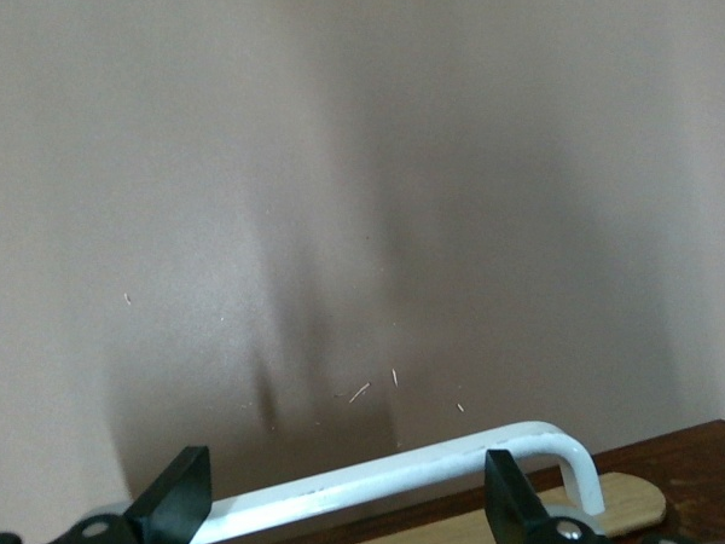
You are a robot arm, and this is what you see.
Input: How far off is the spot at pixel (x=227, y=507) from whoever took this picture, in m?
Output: 0.150 m
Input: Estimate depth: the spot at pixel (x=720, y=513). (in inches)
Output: 8.2 in
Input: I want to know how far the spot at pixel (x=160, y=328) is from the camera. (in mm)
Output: 279 mm
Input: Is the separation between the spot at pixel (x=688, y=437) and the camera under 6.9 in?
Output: Nope
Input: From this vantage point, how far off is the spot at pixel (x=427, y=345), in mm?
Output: 291 mm
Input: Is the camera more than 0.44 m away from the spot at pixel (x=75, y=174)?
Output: Nope
